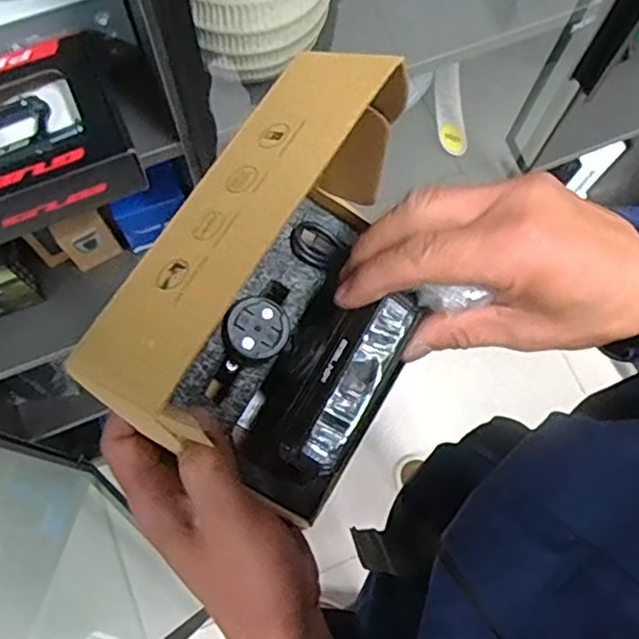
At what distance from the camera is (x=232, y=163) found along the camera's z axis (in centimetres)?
24.6

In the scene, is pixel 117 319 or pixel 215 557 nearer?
pixel 117 319

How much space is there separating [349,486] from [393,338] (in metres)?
1.160

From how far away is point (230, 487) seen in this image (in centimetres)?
30.1

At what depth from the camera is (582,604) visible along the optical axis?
0.234m

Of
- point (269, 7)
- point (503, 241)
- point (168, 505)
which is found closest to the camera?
point (503, 241)

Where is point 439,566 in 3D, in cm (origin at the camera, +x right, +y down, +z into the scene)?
(5.4, 11.1, 29.2)

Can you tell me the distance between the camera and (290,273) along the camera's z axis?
1.190ft

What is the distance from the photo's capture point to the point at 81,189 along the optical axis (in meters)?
0.457

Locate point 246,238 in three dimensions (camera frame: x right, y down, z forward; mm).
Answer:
(-25, -27, 219)

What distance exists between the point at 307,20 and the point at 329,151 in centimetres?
27.5

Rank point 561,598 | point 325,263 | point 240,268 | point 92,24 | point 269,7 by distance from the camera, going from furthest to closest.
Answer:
point 92,24 → point 269,7 → point 325,263 → point 561,598 → point 240,268

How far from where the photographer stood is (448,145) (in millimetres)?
864

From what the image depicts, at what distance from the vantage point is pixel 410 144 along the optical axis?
863mm

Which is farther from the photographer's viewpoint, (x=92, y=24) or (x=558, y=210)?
(x=92, y=24)

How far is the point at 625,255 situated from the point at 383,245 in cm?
11.3

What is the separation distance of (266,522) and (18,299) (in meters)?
0.552

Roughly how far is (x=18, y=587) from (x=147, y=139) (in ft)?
4.137

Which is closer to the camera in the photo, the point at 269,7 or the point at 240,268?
the point at 240,268

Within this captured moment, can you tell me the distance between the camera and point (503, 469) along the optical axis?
0.322 meters

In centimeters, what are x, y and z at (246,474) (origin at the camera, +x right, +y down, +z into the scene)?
(-3.7, 8.0, 33.5)

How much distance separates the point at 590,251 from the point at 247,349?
17.5 centimetres

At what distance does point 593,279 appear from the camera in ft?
0.981
